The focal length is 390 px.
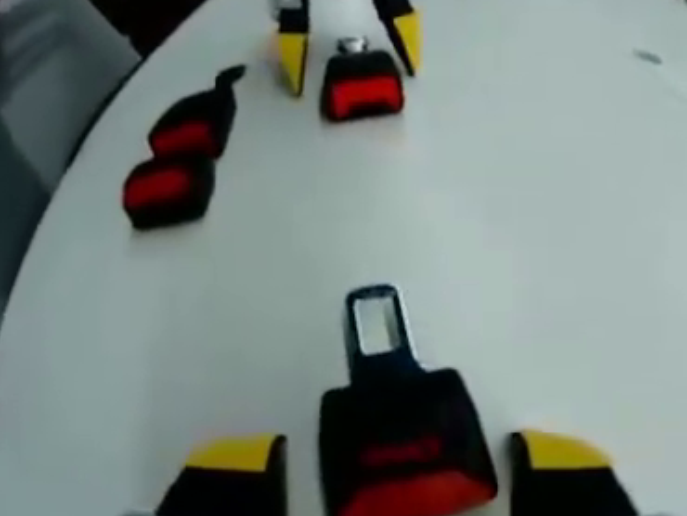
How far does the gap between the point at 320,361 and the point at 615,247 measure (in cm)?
15.0

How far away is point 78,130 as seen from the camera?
358mm

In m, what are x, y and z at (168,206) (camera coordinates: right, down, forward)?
(-0.095, -0.028, 0.197)

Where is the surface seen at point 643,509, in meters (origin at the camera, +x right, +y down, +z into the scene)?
(0.106, 0.092, 0.089)

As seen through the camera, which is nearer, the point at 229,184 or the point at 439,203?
the point at 439,203

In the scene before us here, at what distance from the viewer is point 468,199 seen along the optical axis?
0.19 meters

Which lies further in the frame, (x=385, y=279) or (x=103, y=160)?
(x=103, y=160)

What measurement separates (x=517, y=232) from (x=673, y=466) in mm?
129

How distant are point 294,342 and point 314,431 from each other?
1.51 inches

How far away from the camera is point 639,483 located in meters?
0.10

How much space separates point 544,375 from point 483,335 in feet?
0.10

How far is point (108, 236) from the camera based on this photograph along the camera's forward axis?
22.0cm

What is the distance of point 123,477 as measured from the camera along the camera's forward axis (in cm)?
12.7

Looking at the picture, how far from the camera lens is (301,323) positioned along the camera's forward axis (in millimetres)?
162

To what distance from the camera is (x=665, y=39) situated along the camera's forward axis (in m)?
0.34

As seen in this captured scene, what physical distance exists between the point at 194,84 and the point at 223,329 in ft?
0.93

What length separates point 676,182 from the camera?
0.592 feet

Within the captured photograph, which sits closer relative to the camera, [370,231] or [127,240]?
[370,231]

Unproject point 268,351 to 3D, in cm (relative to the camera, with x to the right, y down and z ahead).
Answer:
(-3.1, 3.8, 15.6)

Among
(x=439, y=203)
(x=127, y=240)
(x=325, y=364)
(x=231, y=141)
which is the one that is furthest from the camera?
(x=231, y=141)

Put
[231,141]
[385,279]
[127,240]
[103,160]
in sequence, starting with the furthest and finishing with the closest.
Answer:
[103,160] > [231,141] > [127,240] > [385,279]

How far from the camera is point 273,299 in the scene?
0.17 meters

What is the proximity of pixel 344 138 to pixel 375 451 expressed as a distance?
190mm
